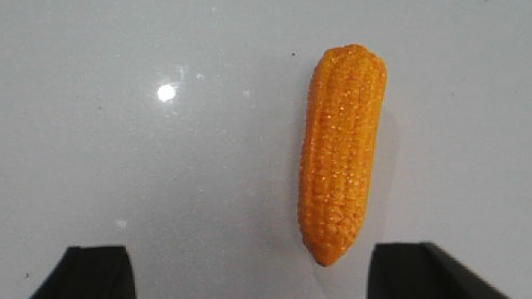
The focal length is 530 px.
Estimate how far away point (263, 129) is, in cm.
35.5
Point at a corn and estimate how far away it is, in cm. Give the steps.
Pixel: (348, 82)
Endpoints: (320, 264), (354, 44)
Apparent size = √((354 - 320)² + (264 - 44)²) = 223 px
Actual size ≈ 13.4 cm
Distance = focal length × actual size / apparent size = 530 × 13.4 / 223 = 31.8 cm
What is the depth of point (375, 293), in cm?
10.8
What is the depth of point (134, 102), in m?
0.371
